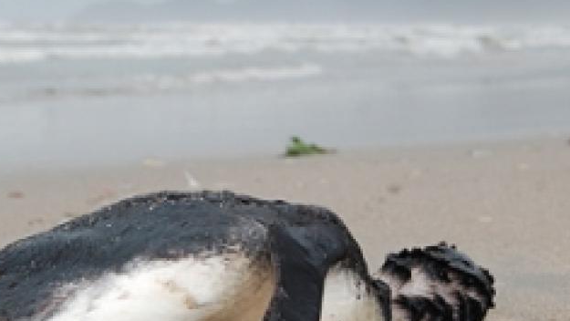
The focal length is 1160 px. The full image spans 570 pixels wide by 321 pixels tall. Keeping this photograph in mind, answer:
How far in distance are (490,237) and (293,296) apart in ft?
12.3

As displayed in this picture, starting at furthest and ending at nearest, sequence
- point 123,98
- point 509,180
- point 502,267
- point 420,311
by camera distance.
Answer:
point 123,98
point 509,180
point 502,267
point 420,311

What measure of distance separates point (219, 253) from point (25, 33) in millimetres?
34895

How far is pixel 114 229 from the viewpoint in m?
3.58

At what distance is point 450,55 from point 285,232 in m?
28.3

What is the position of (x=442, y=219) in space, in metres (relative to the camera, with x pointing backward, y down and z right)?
(-7.56, 0.38, 1.03)

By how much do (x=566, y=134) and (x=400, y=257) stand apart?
356 inches

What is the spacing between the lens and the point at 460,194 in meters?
8.51

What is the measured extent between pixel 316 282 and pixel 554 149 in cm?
830

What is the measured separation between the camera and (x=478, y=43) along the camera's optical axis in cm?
3613

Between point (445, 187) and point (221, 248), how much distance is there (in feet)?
18.7

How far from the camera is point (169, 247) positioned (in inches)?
133

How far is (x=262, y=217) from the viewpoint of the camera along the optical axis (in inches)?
143

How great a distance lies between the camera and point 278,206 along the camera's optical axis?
12.5ft

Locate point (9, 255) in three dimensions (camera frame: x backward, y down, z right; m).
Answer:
(-3.59, 0.30, -0.86)

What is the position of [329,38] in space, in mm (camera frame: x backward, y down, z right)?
(-37552, -3927, 1441)

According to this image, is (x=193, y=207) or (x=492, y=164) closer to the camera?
(x=193, y=207)

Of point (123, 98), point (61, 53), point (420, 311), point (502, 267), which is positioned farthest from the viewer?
point (61, 53)

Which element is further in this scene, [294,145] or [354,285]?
[294,145]

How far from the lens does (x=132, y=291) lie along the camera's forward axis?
3292mm

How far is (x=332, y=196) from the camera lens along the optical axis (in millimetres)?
8696

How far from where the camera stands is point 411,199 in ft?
27.7
